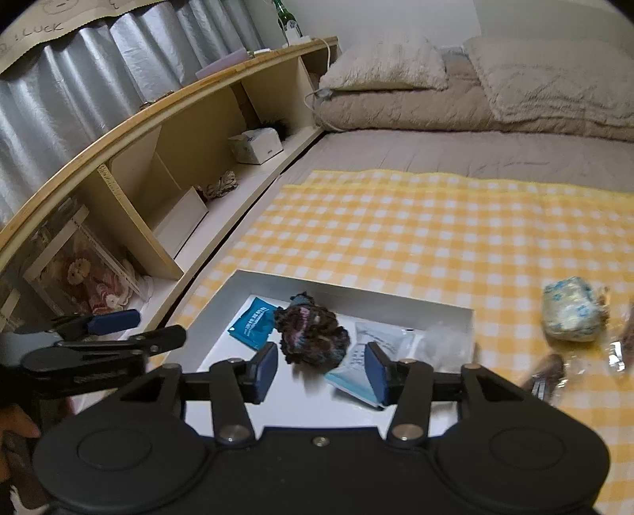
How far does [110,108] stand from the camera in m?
0.525

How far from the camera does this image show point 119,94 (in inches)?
20.55

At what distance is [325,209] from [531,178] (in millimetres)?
406

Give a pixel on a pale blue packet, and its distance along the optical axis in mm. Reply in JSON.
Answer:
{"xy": [355, 370], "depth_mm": 274}

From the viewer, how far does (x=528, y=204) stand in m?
0.388

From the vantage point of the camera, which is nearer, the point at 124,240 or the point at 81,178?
the point at 81,178

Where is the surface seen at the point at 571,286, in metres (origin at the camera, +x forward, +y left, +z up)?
(0.237, -0.268, -0.012)

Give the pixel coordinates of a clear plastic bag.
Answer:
(446,341)

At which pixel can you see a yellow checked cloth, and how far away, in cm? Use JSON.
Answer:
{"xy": [416, 242], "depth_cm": 42.0}

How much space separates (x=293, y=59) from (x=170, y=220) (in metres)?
0.609

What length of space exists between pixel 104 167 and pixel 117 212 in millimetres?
82

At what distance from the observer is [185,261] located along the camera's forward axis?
1.683ft

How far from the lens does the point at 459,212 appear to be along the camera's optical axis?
43.6 cm

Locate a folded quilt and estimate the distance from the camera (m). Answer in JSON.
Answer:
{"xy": [416, 109], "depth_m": 0.671}

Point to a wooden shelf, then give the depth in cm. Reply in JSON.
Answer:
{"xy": [190, 131], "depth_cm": 68.9}

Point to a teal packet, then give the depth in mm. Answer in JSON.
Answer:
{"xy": [251, 322], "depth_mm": 364}

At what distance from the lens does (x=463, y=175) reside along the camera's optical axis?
50.6 cm

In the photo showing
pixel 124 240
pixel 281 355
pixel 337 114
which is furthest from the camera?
pixel 337 114

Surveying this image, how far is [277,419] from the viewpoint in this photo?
0.910 feet

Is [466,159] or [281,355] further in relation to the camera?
[466,159]

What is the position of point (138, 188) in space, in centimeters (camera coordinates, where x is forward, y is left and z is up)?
(55.7, 42.5, 19.7)

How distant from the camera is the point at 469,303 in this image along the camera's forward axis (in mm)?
322

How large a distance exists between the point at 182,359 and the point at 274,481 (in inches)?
13.38
